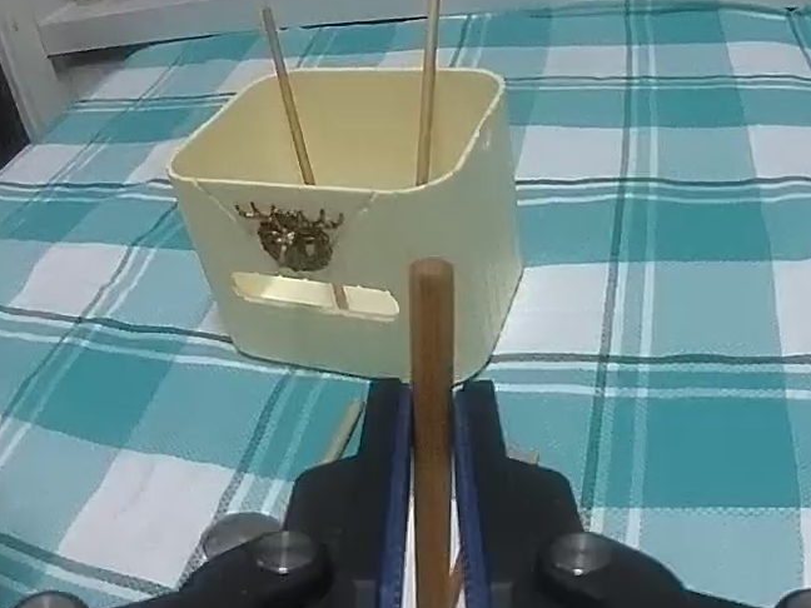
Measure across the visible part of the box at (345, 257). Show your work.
Actual size ~ 17.7 cm
Endpoints: (345, 70), (345, 372)
Apparent size = 372 - 70 = 302 px
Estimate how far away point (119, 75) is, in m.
0.874
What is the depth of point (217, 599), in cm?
6.5
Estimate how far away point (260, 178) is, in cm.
45.8
